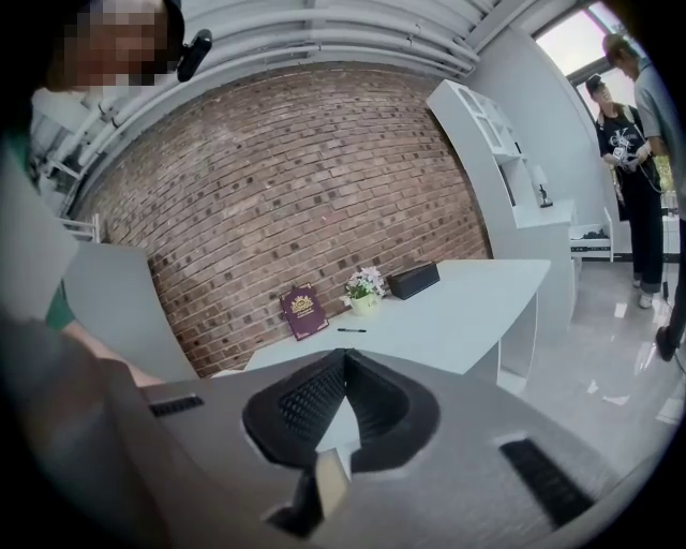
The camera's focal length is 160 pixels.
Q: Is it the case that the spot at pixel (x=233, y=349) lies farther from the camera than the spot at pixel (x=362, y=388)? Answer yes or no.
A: Yes.
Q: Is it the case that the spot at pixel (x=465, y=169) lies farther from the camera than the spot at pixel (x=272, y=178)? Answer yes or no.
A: Yes.
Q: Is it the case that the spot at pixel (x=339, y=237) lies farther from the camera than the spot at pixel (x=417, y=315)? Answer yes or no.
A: Yes.
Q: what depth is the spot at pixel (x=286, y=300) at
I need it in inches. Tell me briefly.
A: Approximately 27.1 inches.
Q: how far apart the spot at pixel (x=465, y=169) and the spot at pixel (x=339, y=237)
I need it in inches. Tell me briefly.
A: About 41.8 inches, straight-line.
